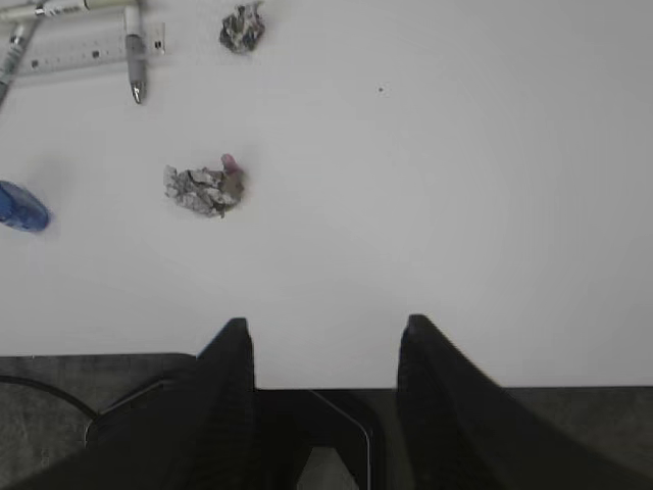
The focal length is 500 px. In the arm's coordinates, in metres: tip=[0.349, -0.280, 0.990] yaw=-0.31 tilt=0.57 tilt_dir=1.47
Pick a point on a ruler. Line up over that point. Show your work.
Ruler: pixel (59, 55)
Going straight down, the gripper lands at: (360, 305)
Gap right in the image ≈ -0.234 m
Gap up in the image ≈ 0.195 m
Image right, in the arm's axes = (cos(yaw), sin(yaw)) = (cos(-0.31), sin(-0.31)) = (0.952, -0.305)
Image up, in the arm's axes = (-sin(yaw), cos(yaw)) = (0.305, 0.952)
Move = gap right × image right + gap up × image up = -0.234 × (0.952, -0.305) + 0.195 × (0.305, 0.952) = (-0.163, 0.257) m
Target = tip + move = (0.349, -0.280) + (-0.163, 0.257) = (0.186, -0.023) m
Distance to move = √((-0.163)² + 0.257²) = 0.304 m
Lined up already (within 0.02 m)? 0.304 ≥ 0.02, so no
